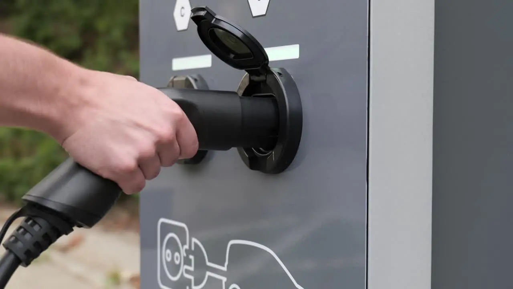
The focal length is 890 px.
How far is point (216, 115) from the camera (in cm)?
75.0
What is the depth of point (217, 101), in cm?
75.4
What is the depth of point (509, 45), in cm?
76.1
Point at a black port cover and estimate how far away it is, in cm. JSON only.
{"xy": [230, 42], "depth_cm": 76.8}
